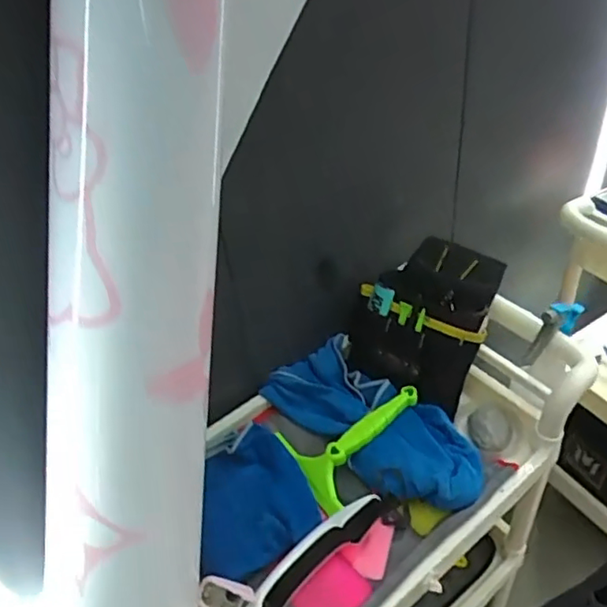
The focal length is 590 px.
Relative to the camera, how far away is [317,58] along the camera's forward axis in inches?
22.63

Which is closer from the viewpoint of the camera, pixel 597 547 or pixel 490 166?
pixel 490 166

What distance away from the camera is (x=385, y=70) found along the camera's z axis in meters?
0.64

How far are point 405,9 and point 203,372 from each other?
38.5cm

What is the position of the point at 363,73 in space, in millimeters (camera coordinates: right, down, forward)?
(64, -245, 631)

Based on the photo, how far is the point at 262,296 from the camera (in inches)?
34.29

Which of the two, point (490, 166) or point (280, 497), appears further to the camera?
point (490, 166)

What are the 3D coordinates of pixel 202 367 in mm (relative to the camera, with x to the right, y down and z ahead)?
(-82, 53, 483)

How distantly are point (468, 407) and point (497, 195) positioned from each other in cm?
38.8

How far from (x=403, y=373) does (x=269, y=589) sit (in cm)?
31.6

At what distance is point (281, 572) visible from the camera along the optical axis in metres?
0.63

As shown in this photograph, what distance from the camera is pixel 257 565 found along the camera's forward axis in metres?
0.66

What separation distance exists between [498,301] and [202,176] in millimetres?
418

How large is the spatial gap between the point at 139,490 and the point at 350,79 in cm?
58.0

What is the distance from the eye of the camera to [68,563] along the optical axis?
0.81 metres

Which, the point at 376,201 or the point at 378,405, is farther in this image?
the point at 376,201

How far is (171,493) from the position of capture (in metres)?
0.80

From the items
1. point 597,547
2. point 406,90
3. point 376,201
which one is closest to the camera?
point 406,90

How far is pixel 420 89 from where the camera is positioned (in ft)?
2.35

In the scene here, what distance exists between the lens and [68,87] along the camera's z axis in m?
0.41

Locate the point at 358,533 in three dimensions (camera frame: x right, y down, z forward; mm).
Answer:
(60, 252, 649)

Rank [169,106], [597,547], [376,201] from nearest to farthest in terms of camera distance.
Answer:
[169,106] → [376,201] → [597,547]

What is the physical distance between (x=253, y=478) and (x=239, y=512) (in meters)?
0.04
